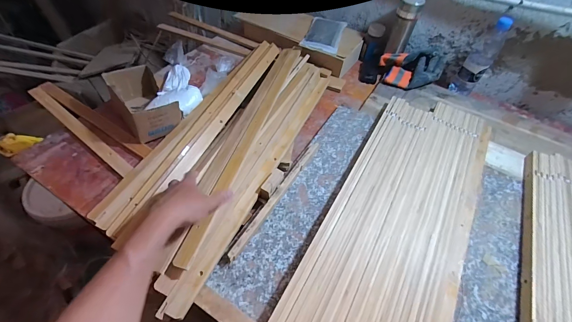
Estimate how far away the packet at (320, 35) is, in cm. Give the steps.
Opposite edges: (299, 42), (336, 54)
Actual size ≈ 12.4 cm
Size in pixels = √((336 - 299)² + (54 - 42)²) = 39 px
Focal length ≈ 270 px
Distance from the camera = focal length · actual size / size in pixels = 270 · 12.4 / 39 = 85.8 cm
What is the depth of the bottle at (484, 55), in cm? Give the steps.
Opposite edges: (509, 16), (457, 92)
Actual size ≈ 26.2 cm
Size in pixels = √((509 - 457)² + (92 - 16)²) = 92 px
Distance from the camera = focal length · actual size / size in pixels = 270 · 26.2 / 92 = 76.9 cm
